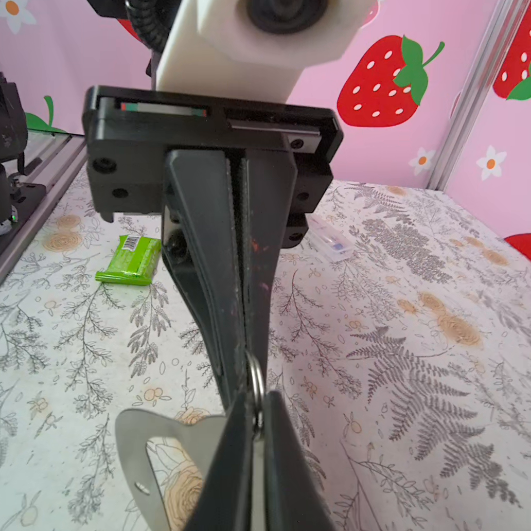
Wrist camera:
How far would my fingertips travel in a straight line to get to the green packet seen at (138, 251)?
12.3 in
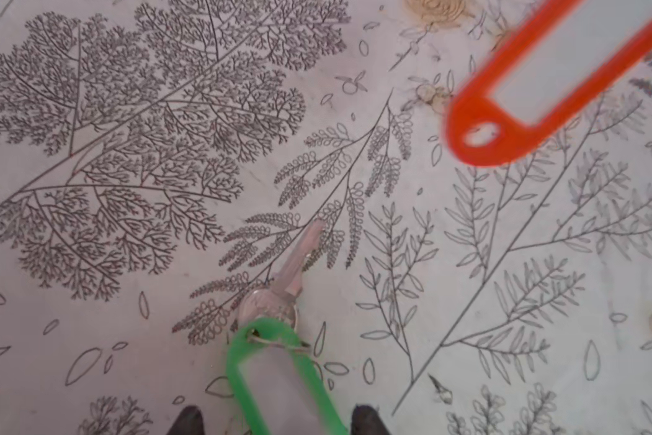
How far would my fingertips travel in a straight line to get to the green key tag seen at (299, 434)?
0.8 in
